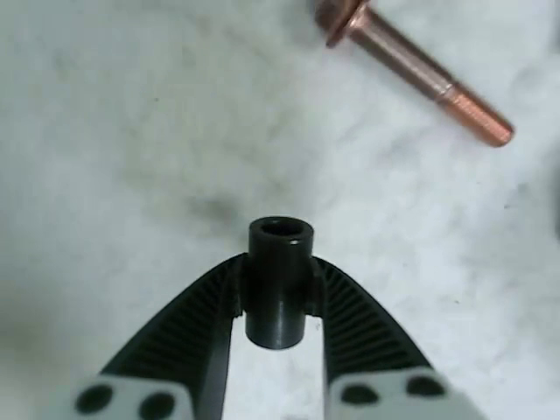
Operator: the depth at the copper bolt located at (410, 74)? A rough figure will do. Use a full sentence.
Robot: The camera is separated from the copper bolt located at (410, 74) by 0.11 meters.
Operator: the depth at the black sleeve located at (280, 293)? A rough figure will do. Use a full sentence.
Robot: The camera is separated from the black sleeve located at (280, 293) by 0.12 meters.
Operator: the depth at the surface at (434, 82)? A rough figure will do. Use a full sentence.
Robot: The camera is separated from the surface at (434, 82) by 0.11 meters.
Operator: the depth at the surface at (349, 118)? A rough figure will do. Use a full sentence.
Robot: The camera is separated from the surface at (349, 118) by 0.12 meters.
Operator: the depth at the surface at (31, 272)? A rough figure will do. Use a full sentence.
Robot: The camera is separated from the surface at (31, 272) by 0.13 meters.
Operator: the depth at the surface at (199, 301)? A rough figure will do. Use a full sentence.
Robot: The camera is separated from the surface at (199, 301) by 0.10 meters.
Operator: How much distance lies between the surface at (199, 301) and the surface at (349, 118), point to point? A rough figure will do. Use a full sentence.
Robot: The 3D distance between the surface at (199, 301) and the surface at (349, 118) comes to 0.07 meters.
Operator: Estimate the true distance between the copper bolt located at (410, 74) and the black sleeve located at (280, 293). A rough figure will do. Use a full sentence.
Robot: A straight line from the copper bolt located at (410, 74) to the black sleeve located at (280, 293) would be 0.07 meters long.
